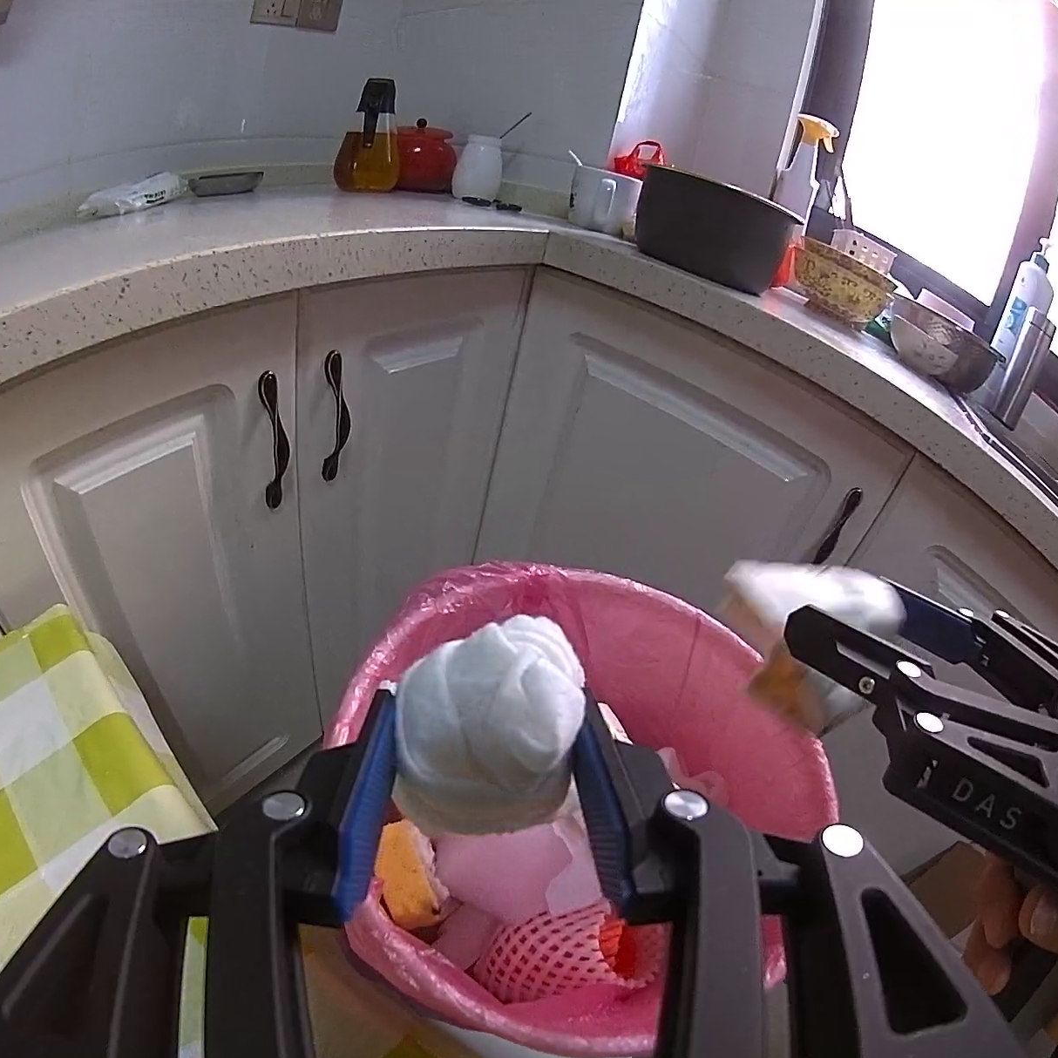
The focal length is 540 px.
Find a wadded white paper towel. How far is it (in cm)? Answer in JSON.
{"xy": [491, 724], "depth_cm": 10.5}
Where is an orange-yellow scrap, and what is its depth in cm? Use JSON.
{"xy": [408, 881], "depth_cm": 22.7}
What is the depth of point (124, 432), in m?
0.30
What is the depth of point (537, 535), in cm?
73.5
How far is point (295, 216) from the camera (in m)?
0.37
